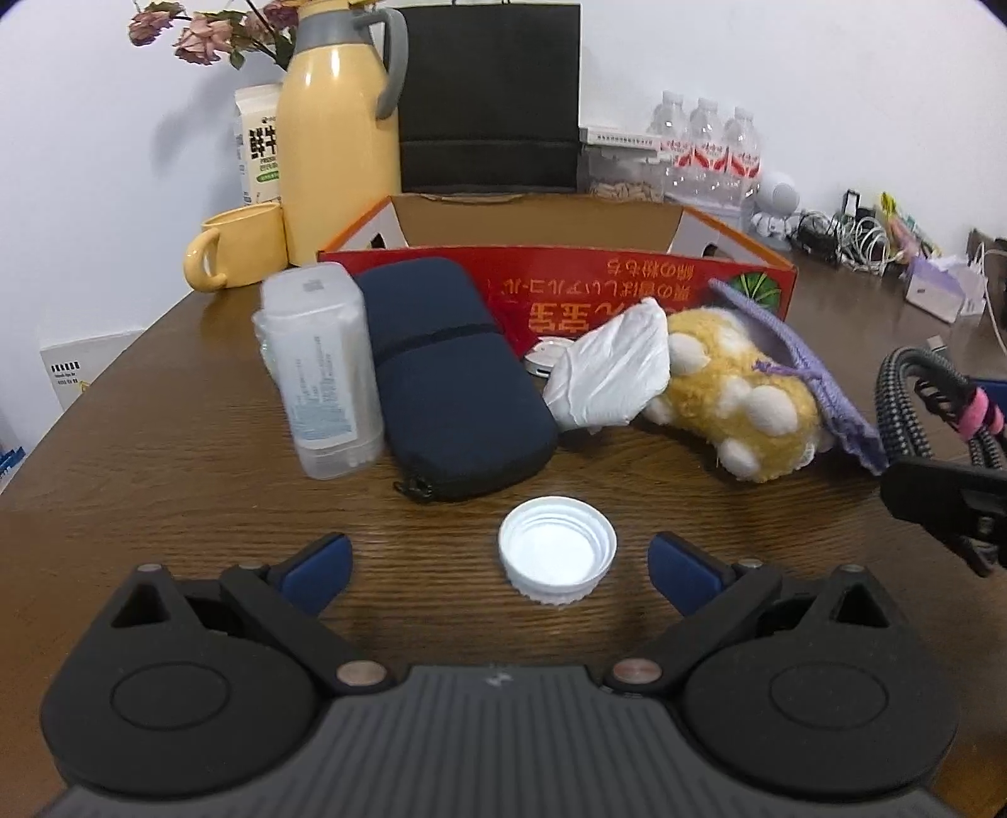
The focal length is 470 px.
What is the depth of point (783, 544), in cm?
17.4
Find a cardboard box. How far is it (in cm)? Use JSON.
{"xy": [568, 262], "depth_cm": 27.3}
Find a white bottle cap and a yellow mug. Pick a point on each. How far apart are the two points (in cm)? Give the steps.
White bottle cap: pixel (557, 543), depth ~ 16.1 cm
Yellow mug: pixel (239, 248), depth ~ 41.9 cm
Difference across the image ~ 37.3 cm
Depth difference = 41.9 - 16.1 = 25.8 cm
Straight-line distance = sqrt(difference across the image**2 + depth difference**2) = sqrt(37.3**2 + 25.8**2) = 45.4 cm
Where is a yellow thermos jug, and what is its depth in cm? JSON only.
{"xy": [337, 120], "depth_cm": 38.1}
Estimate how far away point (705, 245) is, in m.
0.412
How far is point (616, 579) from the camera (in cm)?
16.5
